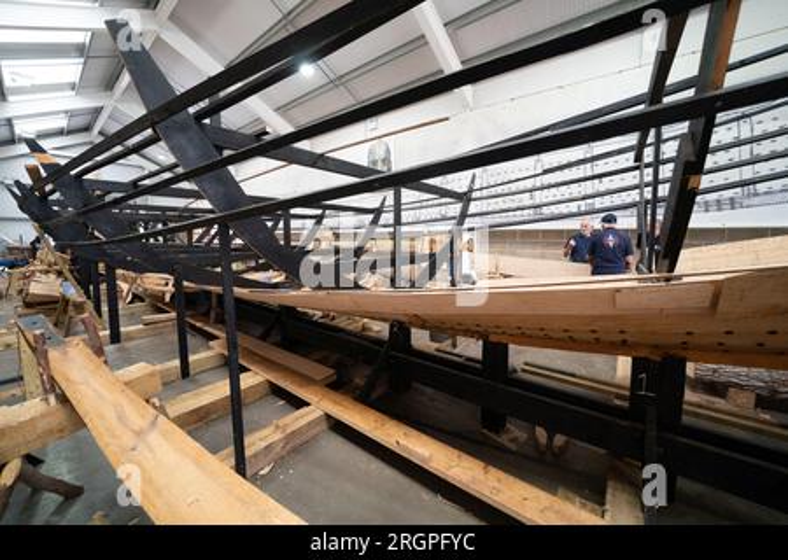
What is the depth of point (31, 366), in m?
1.214
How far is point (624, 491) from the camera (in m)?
1.126
